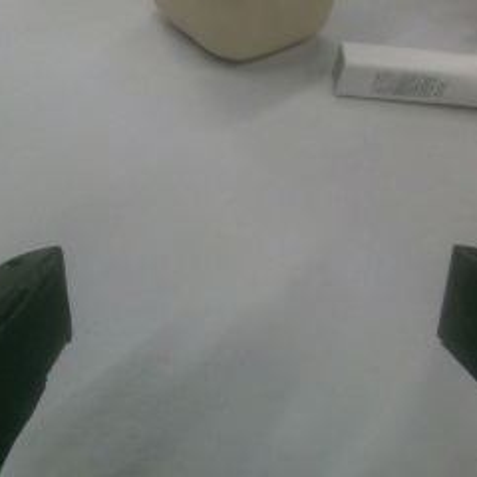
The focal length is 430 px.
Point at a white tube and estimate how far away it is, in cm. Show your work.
Location: (378, 72)
Opposite edges: (429, 103), (434, 51)
Size in pixels = sqrt((434 - 429)^2 + (103 - 51)^2) = 52 px
Physical size: about 2.4 cm
Distance = focal length * physical size / size in pixels = 430 * 2.4 / 52 = 19.8 cm
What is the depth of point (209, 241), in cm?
16.0
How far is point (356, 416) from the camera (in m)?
0.128
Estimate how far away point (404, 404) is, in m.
0.131
